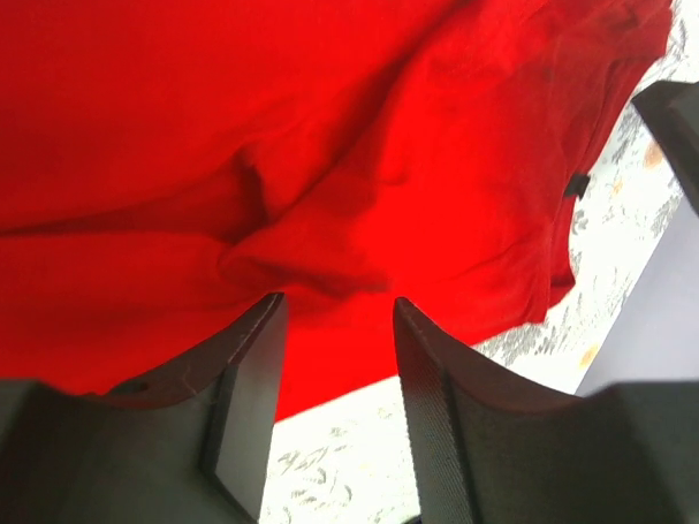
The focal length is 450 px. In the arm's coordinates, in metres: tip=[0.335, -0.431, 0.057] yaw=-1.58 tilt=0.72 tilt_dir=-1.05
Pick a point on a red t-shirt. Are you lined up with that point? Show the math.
Red t-shirt: pixel (309, 259)
Spot straight below the gripper: (299, 276)
Offset right in the image ≈ 0.003 m
Offset up in the image ≈ 0.007 m
Image right, in the arm's axes = (cos(yaw), sin(yaw)) = (cos(-1.58), sin(-1.58)) = (-0.009, -1.000)
Image up, in the arm's axes = (-sin(yaw), cos(yaw)) = (1.000, -0.009)
Move = offset right × image right + offset up × image up = 0.003 × (-0.009, -1.000) + 0.007 × (1.000, -0.009) = (0.007, -0.003) m
Goal = tip + move = (0.335, -0.431) + (0.007, -0.003) = (0.342, -0.434) m
Distance to move = √(0.007² + (-0.003)²) = 0.008 m
Lined up (within 0.02 m)? 0.008 < 0.02, so yes
